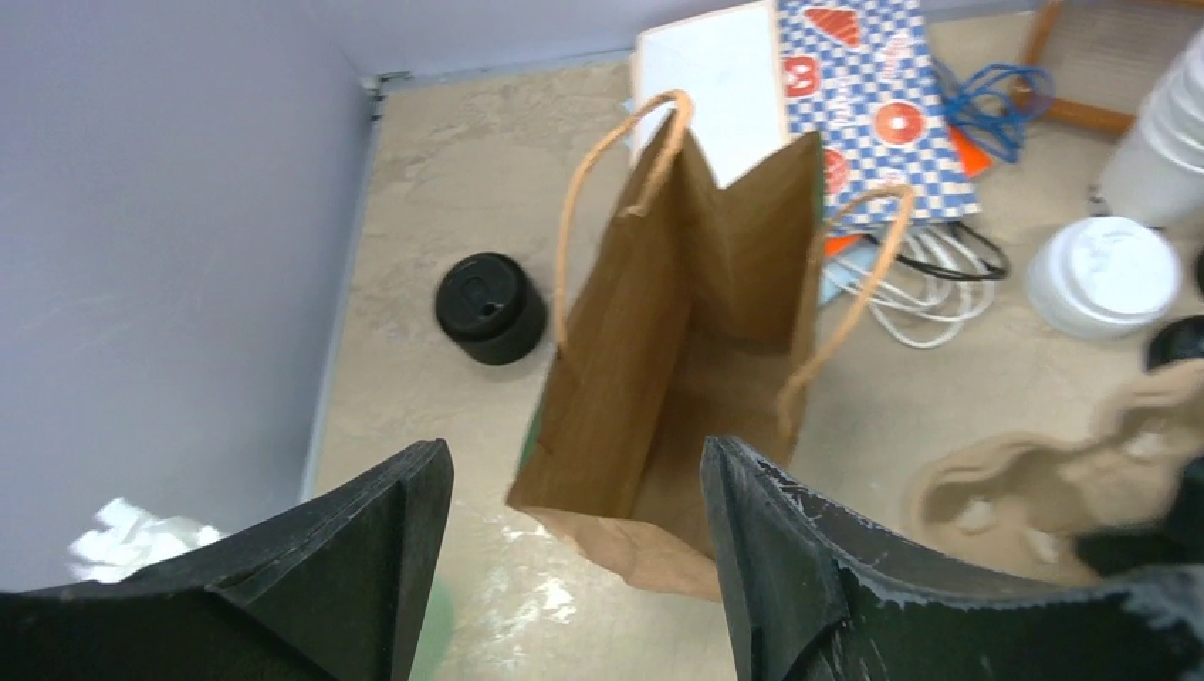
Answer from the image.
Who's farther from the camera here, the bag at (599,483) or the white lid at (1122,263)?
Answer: The white lid
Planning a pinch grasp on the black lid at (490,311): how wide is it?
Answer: Approx. 9.8 centimetres
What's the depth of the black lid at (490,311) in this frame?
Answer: Approx. 51.6 centimetres
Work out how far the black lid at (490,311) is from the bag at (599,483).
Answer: Approx. 21.0 centimetres
